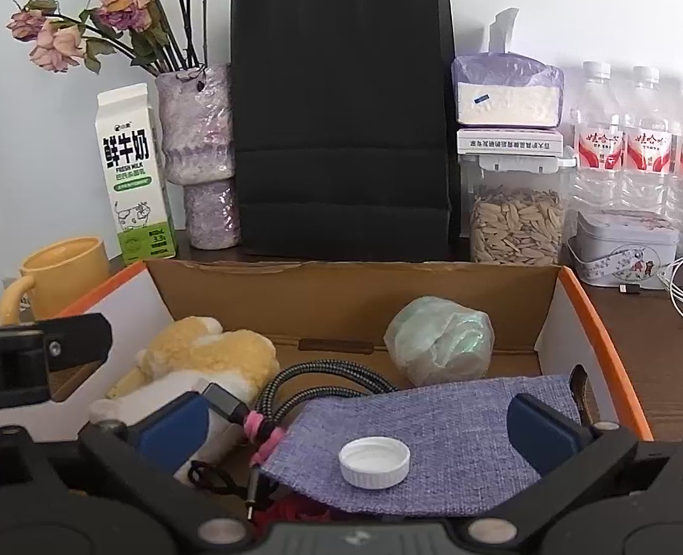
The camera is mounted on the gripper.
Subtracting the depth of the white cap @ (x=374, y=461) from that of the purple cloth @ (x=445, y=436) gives 26 mm.
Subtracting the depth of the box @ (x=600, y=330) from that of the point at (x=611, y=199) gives 243 mm.
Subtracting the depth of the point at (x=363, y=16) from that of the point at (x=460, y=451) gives -233 mm.
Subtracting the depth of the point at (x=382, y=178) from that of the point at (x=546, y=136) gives -108 mm.
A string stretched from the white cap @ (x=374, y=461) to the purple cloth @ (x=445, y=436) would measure 43 mm.
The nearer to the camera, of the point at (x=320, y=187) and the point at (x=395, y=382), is the point at (x=395, y=382).
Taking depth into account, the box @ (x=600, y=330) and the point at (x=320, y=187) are 361 mm apart.
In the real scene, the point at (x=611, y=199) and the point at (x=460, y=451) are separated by 393 mm, point to point.
